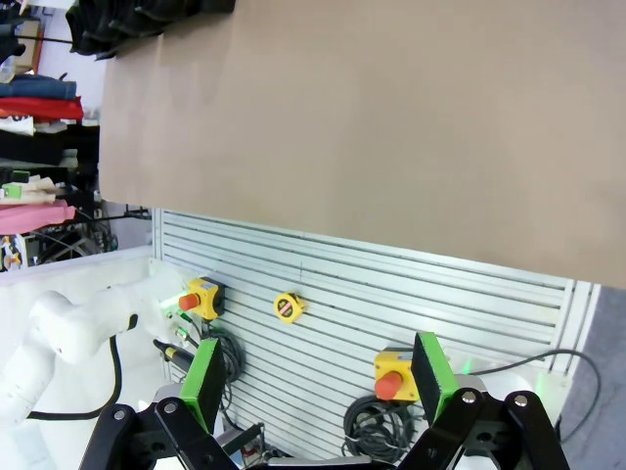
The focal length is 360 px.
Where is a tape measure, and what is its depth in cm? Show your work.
Location: (288, 304)
Opposite edges: (278, 296), (298, 317)
Apparent size = √((298 − 278)² + (317 − 296)²) = 29 px
Real size ≈ 5.9 cm
Distance from the camera = focal length × real size / apparent size = 360 × 5.9 / 29 = 73.2 cm
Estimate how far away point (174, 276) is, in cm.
88.4
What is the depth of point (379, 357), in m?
0.578
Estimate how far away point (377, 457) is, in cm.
61.5
